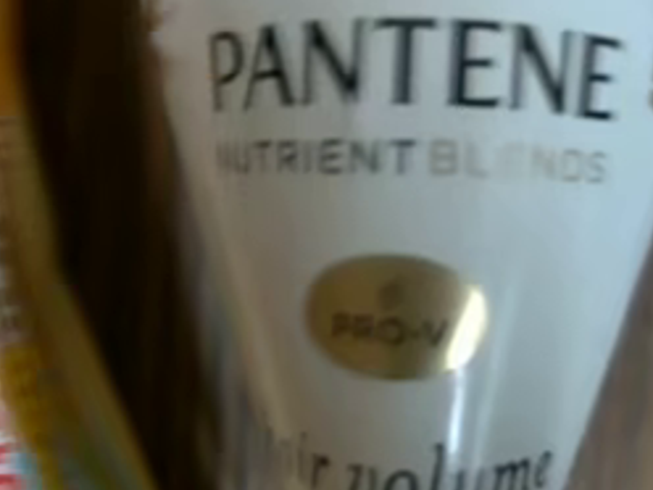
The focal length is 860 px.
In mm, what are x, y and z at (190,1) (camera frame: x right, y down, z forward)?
(-10, -18, 65)

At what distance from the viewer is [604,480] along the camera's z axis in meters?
0.144

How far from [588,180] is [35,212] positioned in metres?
0.087

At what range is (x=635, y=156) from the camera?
0.061 metres

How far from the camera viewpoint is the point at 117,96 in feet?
0.464

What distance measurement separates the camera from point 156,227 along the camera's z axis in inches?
5.67

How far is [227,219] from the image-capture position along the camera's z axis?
0.067 m

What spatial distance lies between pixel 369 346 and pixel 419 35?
0.021 metres

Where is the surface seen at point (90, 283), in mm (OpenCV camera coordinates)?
(-39, 6, 146)

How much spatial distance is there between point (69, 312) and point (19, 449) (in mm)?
27

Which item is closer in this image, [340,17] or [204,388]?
[340,17]

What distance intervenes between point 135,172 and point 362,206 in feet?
0.298

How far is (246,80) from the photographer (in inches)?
2.45

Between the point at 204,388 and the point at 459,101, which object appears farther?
the point at 204,388

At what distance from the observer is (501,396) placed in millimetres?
60

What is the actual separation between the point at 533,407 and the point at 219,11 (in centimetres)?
3.6

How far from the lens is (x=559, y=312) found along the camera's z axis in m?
0.060

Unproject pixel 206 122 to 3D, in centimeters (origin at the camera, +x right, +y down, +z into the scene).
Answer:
(-0.9, -0.9, 6.6)

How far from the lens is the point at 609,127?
59 mm

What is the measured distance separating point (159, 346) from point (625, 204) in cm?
10.1

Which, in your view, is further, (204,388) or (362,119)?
(204,388)
